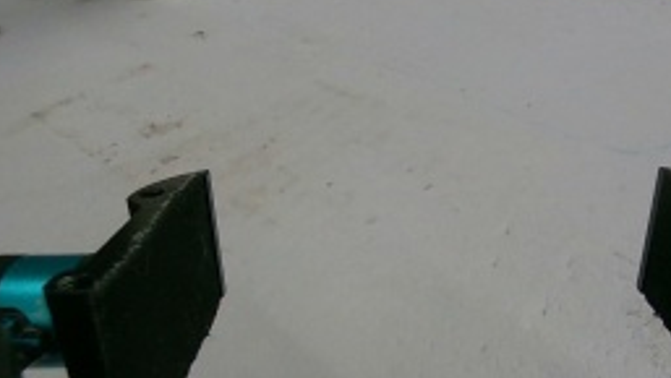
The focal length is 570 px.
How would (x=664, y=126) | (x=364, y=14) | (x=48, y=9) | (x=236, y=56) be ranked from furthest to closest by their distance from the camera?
(x=48, y=9)
(x=364, y=14)
(x=236, y=56)
(x=664, y=126)

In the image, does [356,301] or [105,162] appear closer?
[356,301]

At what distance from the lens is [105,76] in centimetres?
36.0

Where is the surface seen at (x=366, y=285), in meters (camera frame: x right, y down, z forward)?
(0.012, 0.036, 0.209)

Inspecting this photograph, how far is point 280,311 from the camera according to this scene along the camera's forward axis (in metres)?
0.20

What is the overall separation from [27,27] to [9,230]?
0.757 feet

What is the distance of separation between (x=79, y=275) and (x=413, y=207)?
0.18 m

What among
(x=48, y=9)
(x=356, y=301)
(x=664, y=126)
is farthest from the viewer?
(x=48, y=9)

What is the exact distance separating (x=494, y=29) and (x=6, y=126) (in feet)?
0.96

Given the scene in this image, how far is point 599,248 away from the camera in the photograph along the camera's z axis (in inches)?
8.37

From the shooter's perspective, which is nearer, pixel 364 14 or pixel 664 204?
pixel 664 204

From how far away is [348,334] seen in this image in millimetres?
193

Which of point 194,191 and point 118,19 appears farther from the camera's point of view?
point 118,19

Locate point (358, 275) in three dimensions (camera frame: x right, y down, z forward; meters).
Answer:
(0.009, 0.033, 0.214)

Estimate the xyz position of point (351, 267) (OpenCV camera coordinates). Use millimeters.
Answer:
(6, 30, 218)

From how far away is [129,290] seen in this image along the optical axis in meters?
0.08

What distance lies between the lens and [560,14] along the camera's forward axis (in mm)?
380

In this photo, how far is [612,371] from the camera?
171 mm

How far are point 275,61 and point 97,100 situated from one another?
104mm

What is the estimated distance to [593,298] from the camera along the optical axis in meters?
0.19

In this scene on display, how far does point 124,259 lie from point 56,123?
0.27m

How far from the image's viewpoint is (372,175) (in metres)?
0.26

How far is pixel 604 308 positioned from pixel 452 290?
54 millimetres
